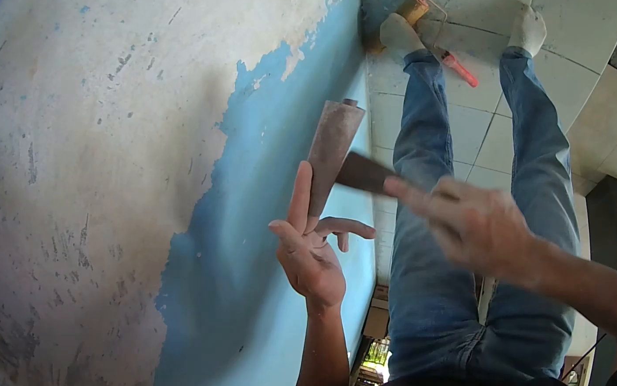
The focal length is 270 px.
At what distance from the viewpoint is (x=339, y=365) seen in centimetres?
28.9

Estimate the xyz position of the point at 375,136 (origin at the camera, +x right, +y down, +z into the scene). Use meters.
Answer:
(0.282, -0.245, 1.118)

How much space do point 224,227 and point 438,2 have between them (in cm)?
74.3

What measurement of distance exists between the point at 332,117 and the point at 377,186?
0.080m

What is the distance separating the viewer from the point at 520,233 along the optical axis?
0.180 metres

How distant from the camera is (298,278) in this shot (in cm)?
23.7

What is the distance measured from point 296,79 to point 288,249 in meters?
0.349

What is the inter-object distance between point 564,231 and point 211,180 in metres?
0.543

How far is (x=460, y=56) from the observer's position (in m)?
0.640

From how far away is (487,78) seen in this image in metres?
0.650

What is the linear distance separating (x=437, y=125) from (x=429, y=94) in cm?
9.2

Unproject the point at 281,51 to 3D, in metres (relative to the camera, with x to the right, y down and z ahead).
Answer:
(-0.052, -0.229, 0.396)

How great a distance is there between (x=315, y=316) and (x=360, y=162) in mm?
168

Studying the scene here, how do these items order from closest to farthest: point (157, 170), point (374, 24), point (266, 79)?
point (157, 170) → point (266, 79) → point (374, 24)

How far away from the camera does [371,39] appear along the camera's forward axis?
711 millimetres

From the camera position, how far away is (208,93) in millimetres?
294

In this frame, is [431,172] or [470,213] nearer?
[470,213]

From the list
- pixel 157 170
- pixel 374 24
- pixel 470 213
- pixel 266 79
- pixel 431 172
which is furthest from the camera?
pixel 374 24

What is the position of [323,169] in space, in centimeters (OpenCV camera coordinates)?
(1.2, -2.0, 23.0)

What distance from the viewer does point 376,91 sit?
90.8 cm

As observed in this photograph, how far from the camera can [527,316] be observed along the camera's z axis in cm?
27.2

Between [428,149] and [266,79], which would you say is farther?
[428,149]
